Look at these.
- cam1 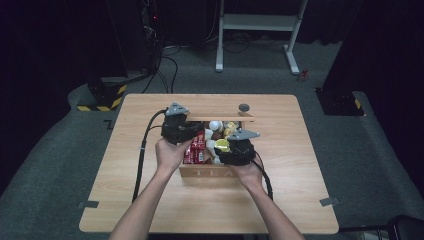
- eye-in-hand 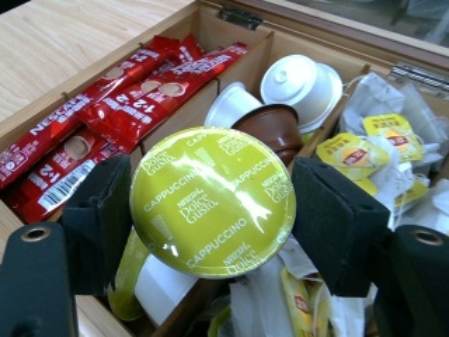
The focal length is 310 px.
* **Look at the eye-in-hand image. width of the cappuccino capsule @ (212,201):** 47 mm
